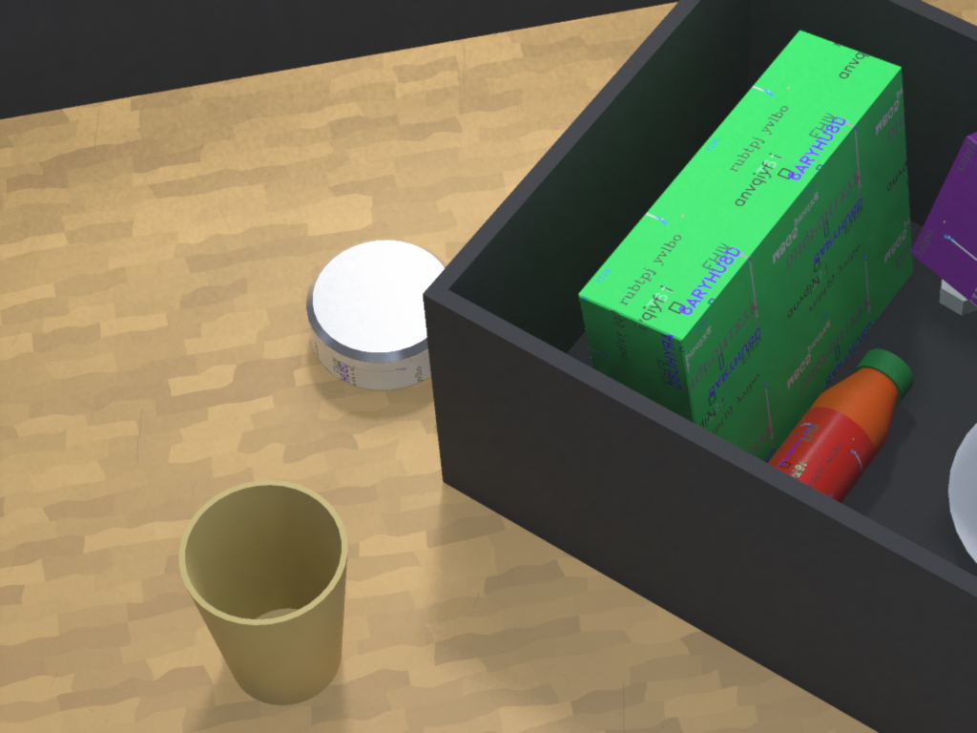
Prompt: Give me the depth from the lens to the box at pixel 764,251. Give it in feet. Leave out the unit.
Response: 4.5

